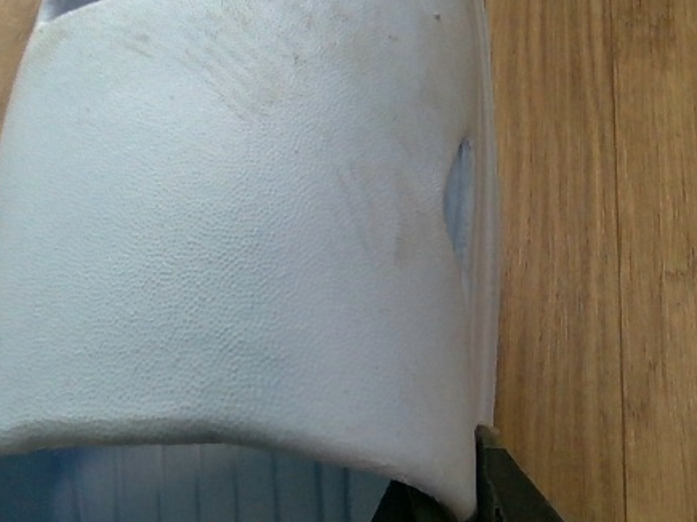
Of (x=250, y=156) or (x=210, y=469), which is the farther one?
(x=210, y=469)

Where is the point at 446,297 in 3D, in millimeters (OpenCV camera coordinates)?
(13, 5, 85)

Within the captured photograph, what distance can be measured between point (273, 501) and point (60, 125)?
7.3cm

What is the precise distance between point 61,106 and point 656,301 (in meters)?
0.156

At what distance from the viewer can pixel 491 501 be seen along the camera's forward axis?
0.243 feet

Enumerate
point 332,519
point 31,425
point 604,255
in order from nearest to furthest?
point 31,425
point 332,519
point 604,255

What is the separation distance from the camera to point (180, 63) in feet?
0.297

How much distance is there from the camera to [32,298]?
3.09 inches

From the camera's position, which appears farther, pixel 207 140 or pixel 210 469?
pixel 210 469

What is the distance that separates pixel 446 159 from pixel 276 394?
0.148ft

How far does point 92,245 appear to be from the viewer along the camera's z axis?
7.9 cm

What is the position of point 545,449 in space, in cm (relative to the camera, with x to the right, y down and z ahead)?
(5.1, 4.9, 16.0)

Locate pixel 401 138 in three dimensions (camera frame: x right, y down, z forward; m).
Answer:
(0.007, -0.017, 0.090)

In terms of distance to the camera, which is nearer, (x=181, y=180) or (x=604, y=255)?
(x=181, y=180)

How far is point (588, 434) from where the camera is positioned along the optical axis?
160 millimetres

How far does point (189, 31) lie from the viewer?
93 mm

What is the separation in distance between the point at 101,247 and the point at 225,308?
18mm

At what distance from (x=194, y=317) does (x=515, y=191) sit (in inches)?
5.97

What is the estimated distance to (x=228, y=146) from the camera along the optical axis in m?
0.083

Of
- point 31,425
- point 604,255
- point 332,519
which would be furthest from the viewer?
point 604,255

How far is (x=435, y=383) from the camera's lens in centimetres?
7.7

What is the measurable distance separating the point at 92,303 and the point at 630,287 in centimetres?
15.3

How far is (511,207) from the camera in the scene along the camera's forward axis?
0.657 feet
